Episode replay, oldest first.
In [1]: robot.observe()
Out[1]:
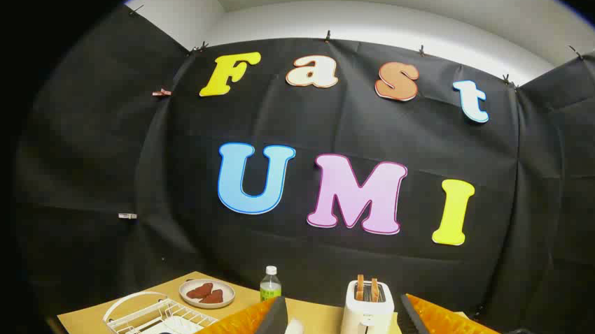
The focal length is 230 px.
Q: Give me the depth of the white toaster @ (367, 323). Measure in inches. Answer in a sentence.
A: Along the camera's viewing axis, the white toaster @ (367, 323) is 14.7 inches out.
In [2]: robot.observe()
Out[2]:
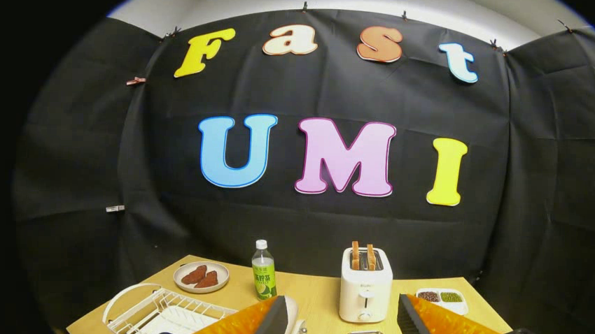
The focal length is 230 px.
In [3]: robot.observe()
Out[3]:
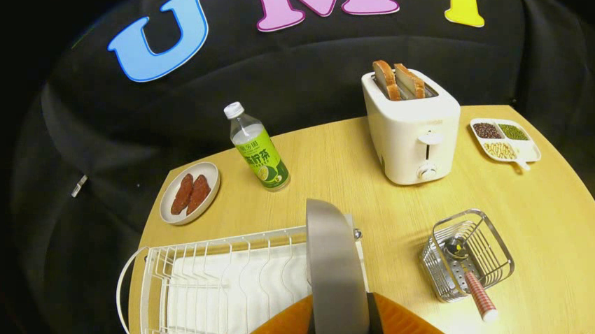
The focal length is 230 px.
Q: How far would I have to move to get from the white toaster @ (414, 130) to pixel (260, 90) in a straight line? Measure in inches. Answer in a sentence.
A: distance from the white toaster @ (414, 130) to pixel (260, 90) is roughly 16.4 inches
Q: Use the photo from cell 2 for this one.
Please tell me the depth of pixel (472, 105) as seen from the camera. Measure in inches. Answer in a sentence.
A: The estimated depth of pixel (472, 105) from the camera is 31.0 inches.
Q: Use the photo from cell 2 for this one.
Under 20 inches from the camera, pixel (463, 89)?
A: No.
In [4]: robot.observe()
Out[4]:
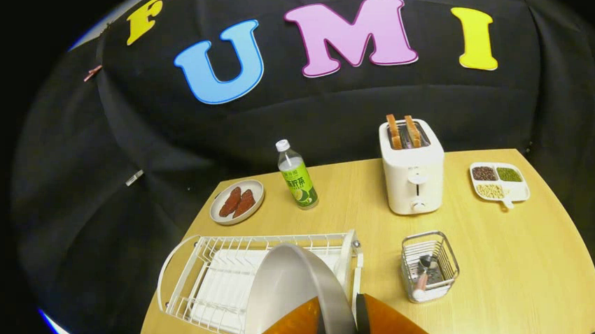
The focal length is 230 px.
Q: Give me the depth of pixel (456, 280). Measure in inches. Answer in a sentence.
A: In this image, the depth of pixel (456, 280) is roughly 10.9 inches.
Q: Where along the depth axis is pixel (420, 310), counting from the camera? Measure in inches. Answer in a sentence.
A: From the lens, pixel (420, 310) is about 10.2 inches away.
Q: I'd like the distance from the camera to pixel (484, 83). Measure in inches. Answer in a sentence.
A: The camera sees pixel (484, 83) at a depth of 21.3 inches.
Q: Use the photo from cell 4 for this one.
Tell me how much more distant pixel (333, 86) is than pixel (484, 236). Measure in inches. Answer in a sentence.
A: From the viewpoint, pixel (333, 86) is farther than pixel (484, 236) by approximately 12.4 inches.
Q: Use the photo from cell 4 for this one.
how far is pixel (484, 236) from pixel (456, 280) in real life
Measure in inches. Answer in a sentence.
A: The segment joining pixel (456, 280) and pixel (484, 236) has a length of 5.3 inches.
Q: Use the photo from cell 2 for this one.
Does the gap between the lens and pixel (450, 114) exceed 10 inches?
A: Yes.
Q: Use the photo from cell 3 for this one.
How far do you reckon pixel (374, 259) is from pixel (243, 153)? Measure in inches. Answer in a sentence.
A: The estimated distance from pixel (243, 153) to pixel (374, 259) is 11.2 inches.
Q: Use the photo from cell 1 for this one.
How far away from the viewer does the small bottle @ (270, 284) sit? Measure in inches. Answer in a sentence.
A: The camera depth at the small bottle @ (270, 284) is 20.4 inches.
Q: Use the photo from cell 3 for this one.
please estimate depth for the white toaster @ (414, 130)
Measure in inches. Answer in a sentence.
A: The white toaster @ (414, 130) is at a depth of 10.8 inches.
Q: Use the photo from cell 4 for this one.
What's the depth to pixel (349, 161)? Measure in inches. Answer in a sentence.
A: From where the picture was taken, pixel (349, 161) is about 30.5 inches away.
